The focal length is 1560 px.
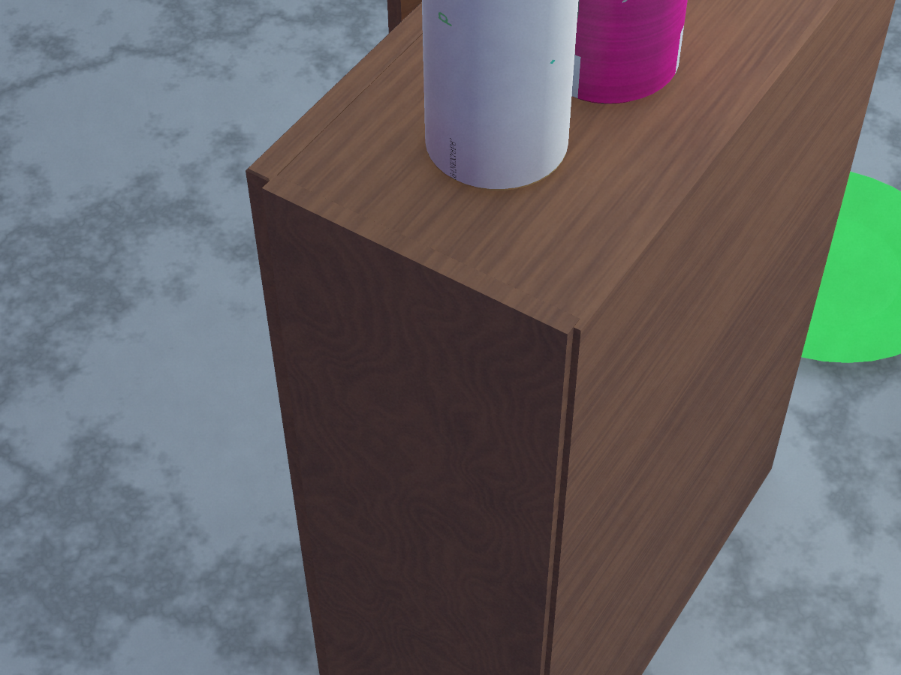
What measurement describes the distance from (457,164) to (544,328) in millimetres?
91

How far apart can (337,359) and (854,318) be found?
0.733m

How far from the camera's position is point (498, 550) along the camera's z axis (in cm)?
81.3

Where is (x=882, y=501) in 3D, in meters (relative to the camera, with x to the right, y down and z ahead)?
(0.348, 0.132, 1.260)

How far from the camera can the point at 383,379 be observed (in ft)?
2.503

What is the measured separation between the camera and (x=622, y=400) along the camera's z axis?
2.511 ft

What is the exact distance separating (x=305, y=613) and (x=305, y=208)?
56.6cm

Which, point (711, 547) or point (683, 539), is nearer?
point (683, 539)

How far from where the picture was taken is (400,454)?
80.3 centimetres

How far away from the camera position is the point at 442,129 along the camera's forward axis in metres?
0.689

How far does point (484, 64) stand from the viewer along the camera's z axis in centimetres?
64.8

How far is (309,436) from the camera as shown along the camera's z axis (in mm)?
847

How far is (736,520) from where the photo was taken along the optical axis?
123.7 centimetres

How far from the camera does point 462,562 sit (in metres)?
0.845

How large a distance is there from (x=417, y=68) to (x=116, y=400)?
65.4 cm

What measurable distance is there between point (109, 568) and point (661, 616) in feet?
1.411

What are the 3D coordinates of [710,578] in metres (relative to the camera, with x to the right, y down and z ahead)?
(0.202, 0.188, 1.215)

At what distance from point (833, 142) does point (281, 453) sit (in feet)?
1.824

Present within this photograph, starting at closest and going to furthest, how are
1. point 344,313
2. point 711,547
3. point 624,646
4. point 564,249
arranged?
point 564,249, point 344,313, point 624,646, point 711,547

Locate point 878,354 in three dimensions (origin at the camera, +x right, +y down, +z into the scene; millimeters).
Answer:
(367, 14, 1340)

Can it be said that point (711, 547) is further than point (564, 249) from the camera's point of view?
Yes

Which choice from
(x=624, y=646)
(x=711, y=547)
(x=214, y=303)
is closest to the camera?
(x=624, y=646)

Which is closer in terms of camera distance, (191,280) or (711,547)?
(711,547)
